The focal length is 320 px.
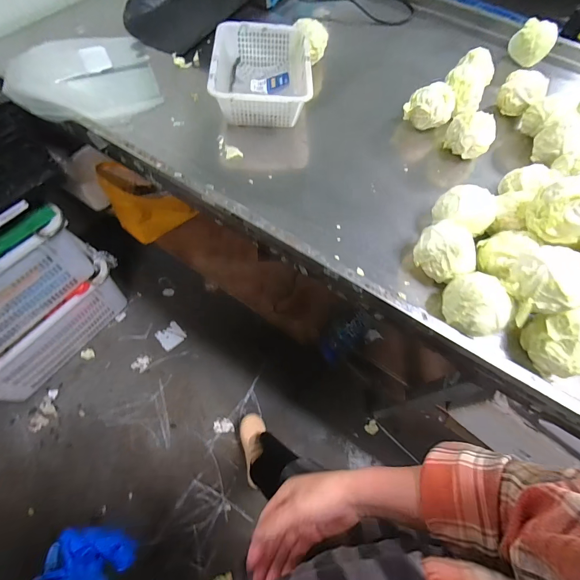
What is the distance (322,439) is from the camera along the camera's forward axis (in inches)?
45.61

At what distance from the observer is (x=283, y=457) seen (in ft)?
3.09

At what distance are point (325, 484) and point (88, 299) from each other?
109.9cm

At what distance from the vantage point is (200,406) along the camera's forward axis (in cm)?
120.6

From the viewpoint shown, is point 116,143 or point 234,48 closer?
point 116,143

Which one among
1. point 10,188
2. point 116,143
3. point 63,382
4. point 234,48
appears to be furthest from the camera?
point 63,382

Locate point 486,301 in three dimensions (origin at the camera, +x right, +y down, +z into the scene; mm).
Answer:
(302, 18, 490)

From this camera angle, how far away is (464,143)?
704mm

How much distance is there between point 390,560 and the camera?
23.2 cm

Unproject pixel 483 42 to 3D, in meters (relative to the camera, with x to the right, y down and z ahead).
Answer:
(0.583, -0.745, 0.960)

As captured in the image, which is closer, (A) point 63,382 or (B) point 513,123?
(B) point 513,123

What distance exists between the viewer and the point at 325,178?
710 mm

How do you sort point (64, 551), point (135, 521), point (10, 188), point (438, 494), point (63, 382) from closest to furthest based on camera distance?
1. point (438, 494)
2. point (64, 551)
3. point (10, 188)
4. point (135, 521)
5. point (63, 382)

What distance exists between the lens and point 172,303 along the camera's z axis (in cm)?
140.2

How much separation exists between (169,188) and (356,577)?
715 millimetres

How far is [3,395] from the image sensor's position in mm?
1058

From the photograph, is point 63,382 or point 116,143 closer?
point 116,143

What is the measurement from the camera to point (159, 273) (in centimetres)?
143.4

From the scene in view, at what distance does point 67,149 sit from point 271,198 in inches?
25.63

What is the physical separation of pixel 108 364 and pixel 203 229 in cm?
68.9

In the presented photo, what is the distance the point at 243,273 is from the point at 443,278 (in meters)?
0.58

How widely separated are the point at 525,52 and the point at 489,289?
2.679 feet

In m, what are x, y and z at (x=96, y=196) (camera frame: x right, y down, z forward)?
(-0.609, -0.295, 1.004)
